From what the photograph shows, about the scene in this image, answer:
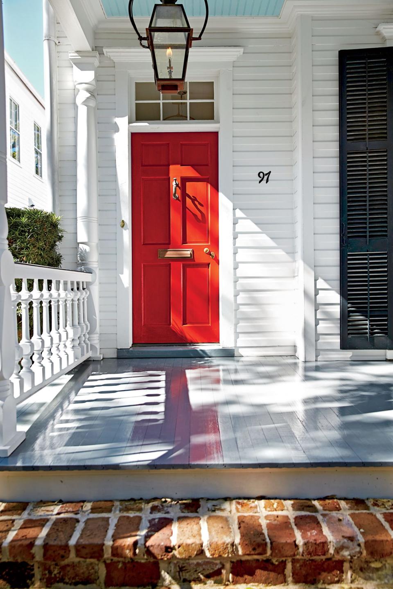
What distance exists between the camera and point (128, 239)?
16.2 feet

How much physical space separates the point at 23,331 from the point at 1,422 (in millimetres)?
797

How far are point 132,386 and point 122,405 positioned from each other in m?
0.54

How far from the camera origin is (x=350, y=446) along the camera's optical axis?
2.22 metres

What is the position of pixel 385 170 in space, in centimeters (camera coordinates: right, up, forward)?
(181, 119, 450)

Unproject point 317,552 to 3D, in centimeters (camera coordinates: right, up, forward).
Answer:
(43, -93, 169)

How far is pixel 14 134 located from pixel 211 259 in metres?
5.60

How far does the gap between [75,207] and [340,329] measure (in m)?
2.99

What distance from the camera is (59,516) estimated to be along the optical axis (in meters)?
1.89

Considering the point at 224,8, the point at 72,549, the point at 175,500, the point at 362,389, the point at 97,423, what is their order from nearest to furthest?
1. the point at 72,549
2. the point at 175,500
3. the point at 97,423
4. the point at 362,389
5. the point at 224,8

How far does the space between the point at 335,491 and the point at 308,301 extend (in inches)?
107

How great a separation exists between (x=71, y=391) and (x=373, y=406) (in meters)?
2.08

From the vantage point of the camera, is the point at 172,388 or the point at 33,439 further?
the point at 172,388

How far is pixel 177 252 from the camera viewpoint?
4.95 metres

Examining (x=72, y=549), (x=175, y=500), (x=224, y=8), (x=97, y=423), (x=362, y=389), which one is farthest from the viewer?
(x=224, y=8)

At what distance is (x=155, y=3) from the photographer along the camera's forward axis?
4582 millimetres

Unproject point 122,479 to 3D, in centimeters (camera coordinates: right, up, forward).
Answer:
(-32, -81, 205)

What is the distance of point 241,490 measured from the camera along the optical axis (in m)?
2.04

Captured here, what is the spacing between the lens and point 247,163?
4.93 m

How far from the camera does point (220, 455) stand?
213 centimetres

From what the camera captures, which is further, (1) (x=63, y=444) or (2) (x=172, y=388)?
(2) (x=172, y=388)

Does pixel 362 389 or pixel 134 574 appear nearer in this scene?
pixel 134 574

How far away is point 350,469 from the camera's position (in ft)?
6.68
